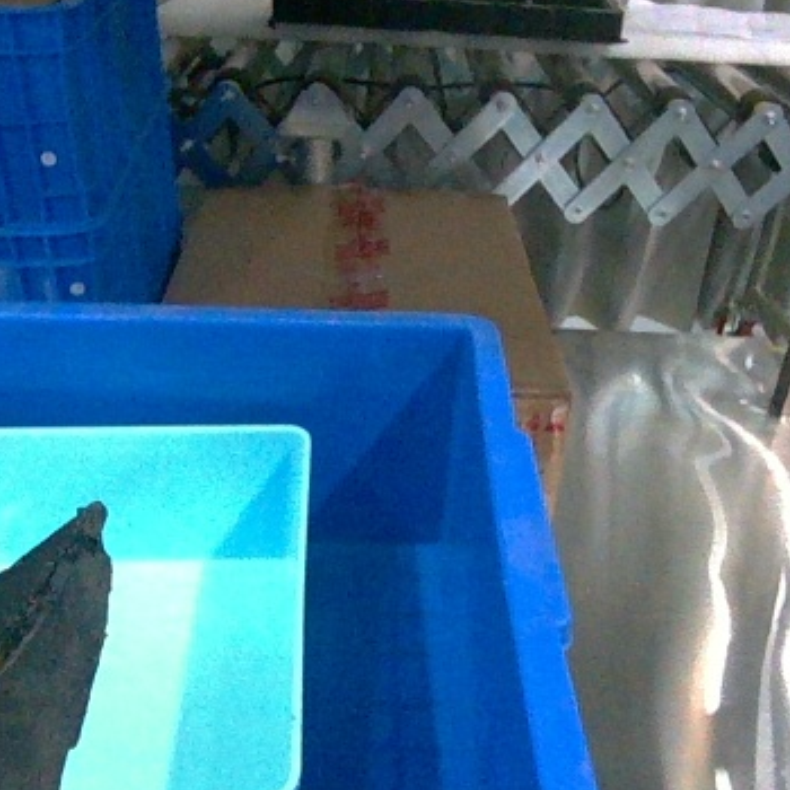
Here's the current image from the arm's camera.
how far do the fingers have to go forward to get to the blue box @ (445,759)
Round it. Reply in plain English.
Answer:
The gripper's remaining advance to be level with the blue box @ (445,759) is 22 centimetres.
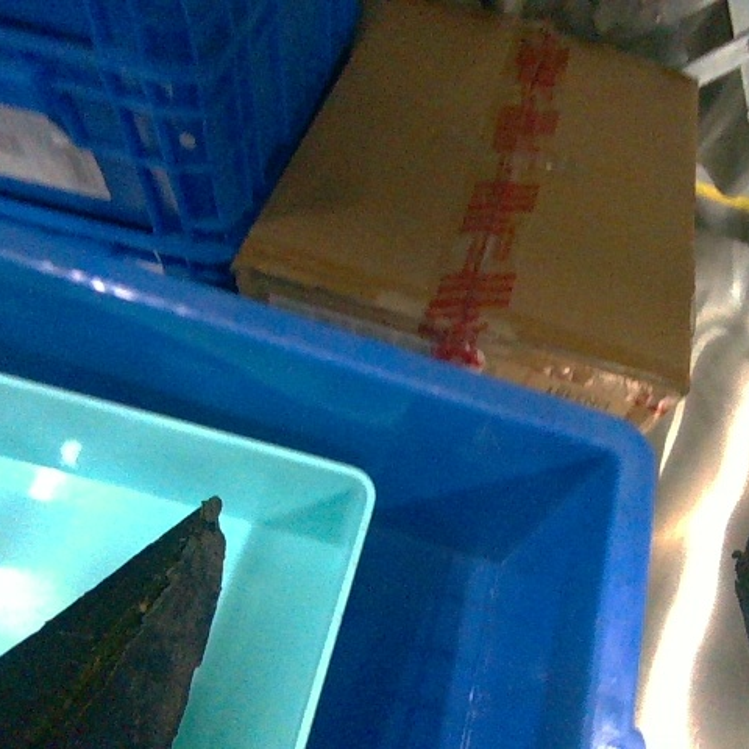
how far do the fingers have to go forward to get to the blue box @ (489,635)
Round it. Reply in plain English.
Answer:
The gripper's remaining advance to be level with the blue box @ (489,635) is 16 centimetres.
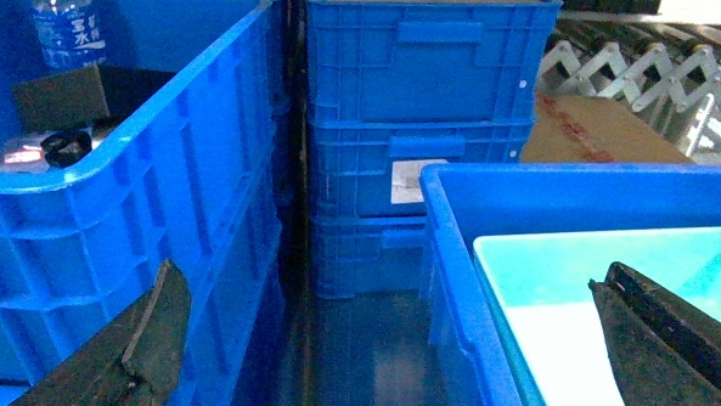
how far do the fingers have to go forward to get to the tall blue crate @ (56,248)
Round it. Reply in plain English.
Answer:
The gripper's remaining advance to be level with the tall blue crate @ (56,248) is 12 centimetres.
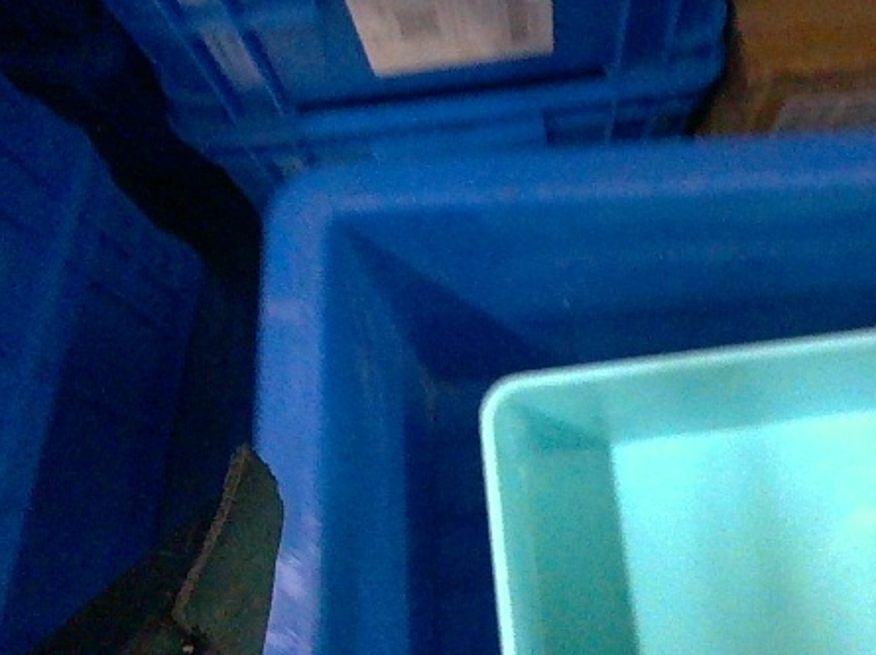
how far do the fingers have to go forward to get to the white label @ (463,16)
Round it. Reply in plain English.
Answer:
The gripper's remaining advance to be level with the white label @ (463,16) is 33 centimetres.
